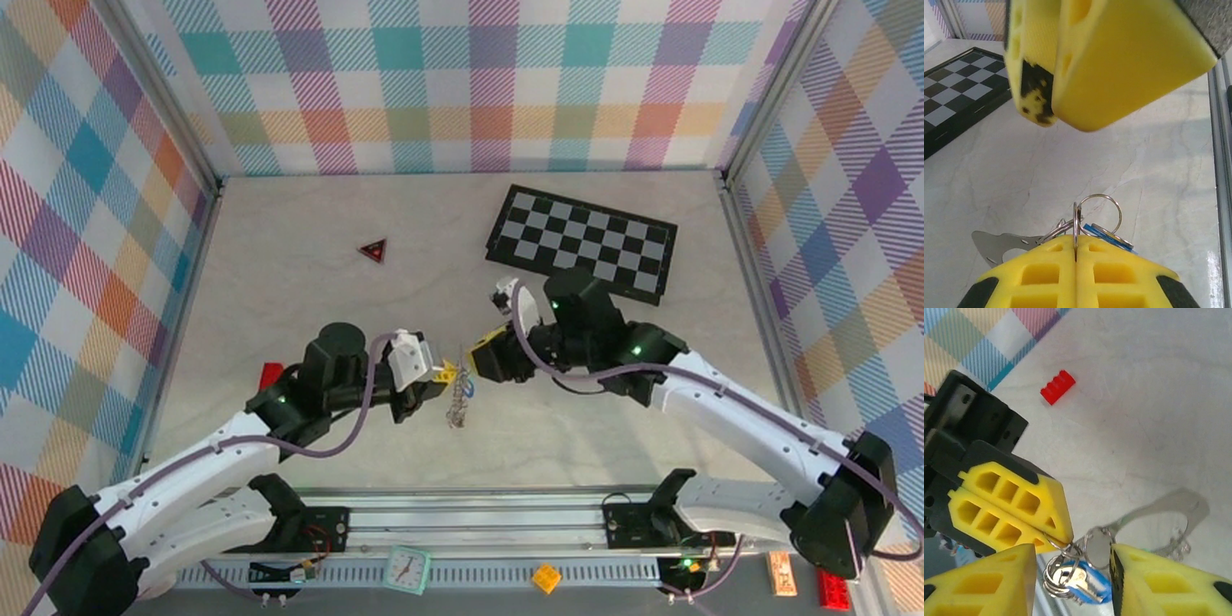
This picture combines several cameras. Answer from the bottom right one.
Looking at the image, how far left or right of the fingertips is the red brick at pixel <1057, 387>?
left: 1 inch
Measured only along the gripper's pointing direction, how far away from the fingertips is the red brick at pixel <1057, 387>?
approx. 16 inches
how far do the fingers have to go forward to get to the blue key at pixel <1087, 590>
approx. 1 inch
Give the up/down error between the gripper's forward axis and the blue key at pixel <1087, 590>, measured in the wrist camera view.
down: 2 inches
